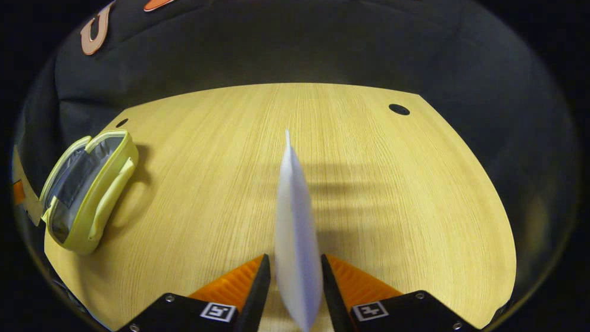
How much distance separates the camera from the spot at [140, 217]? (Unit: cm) 21.2 cm
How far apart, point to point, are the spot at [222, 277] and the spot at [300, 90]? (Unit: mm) 458 mm
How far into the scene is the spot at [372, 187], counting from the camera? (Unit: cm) 23.6 cm
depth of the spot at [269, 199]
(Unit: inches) 9.1 in
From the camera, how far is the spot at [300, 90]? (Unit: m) 0.445 m
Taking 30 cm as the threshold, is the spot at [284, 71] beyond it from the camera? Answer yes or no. yes
